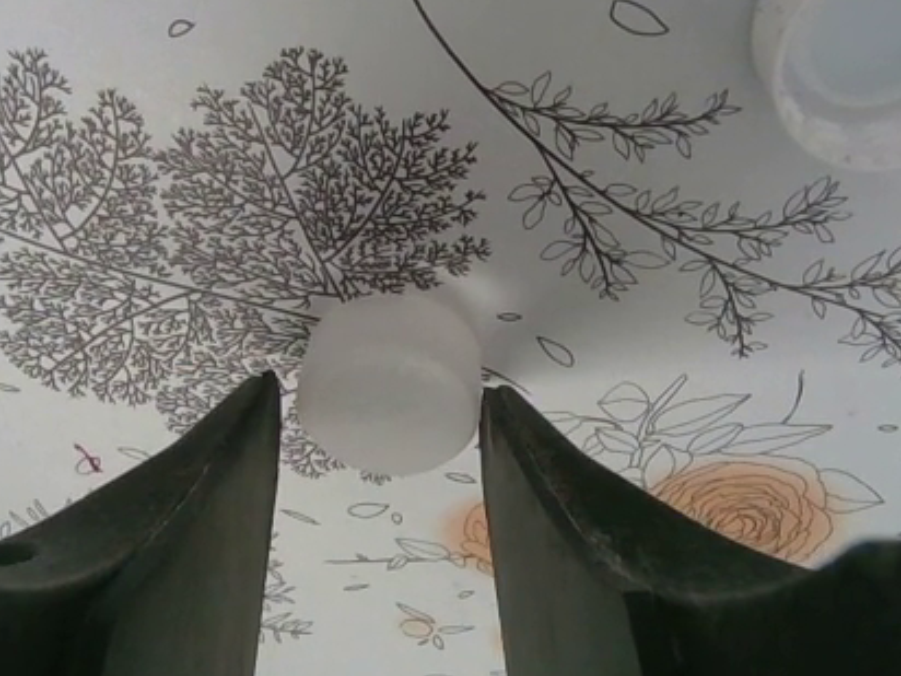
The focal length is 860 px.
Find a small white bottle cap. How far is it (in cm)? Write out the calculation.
Position in the image: (390, 383)
Edge pixels: (298, 385), (480, 385)
Size in pixels = 480 - 298 = 182 px
Real size ~ 3.0 cm
Depth = focal length * real size / size in pixels = 860 * 3.0 / 182 = 14.2 cm
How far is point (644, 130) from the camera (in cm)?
12.5
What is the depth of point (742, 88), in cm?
12.0
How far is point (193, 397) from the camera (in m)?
0.166
